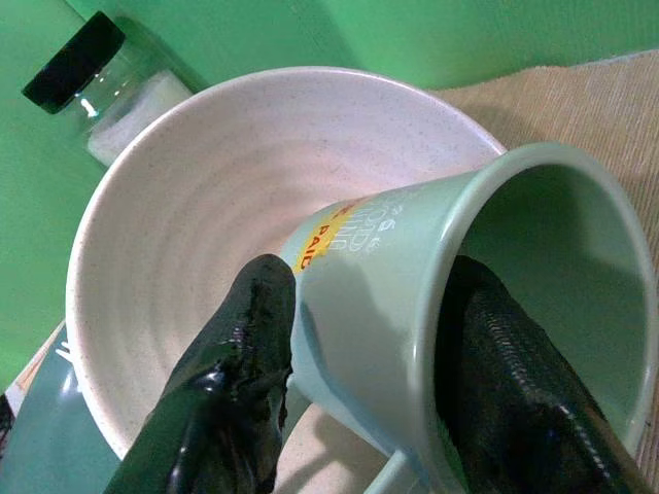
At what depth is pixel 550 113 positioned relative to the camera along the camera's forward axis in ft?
0.687

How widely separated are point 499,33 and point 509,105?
3.7 cm

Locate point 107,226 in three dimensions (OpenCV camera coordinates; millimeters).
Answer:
(-79, -6, 149)

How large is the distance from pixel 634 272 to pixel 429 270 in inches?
2.56

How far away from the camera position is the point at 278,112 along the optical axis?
179 mm

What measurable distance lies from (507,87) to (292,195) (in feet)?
0.452

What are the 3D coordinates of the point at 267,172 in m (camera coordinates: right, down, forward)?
(-0.028, -0.032, 0.189)

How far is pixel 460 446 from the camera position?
0.072 m

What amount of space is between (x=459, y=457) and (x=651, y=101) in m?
0.189

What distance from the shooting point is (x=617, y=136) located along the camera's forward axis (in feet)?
0.600

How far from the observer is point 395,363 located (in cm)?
7.3

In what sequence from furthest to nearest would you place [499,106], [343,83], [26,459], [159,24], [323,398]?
[159,24], [26,459], [499,106], [343,83], [323,398]

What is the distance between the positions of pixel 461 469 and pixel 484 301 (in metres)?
0.030

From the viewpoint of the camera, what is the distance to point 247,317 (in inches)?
2.82

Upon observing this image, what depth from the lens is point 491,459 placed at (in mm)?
65

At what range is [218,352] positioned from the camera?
0.065 m

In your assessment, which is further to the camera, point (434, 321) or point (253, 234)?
point (253, 234)

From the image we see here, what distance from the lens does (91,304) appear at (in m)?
0.140

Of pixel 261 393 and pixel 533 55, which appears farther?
pixel 533 55

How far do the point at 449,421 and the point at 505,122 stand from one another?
0.625 feet

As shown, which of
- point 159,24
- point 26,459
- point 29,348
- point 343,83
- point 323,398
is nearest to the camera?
point 323,398

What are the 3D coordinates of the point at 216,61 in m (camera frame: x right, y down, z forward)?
(-0.096, -0.155, 0.355)

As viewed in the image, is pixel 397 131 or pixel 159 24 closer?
pixel 397 131
